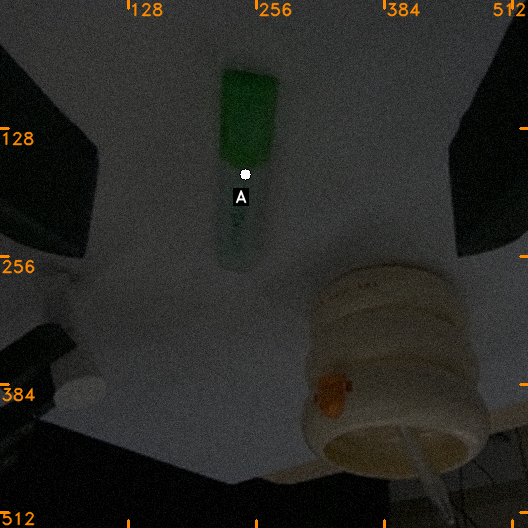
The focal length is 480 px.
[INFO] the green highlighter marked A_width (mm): 24
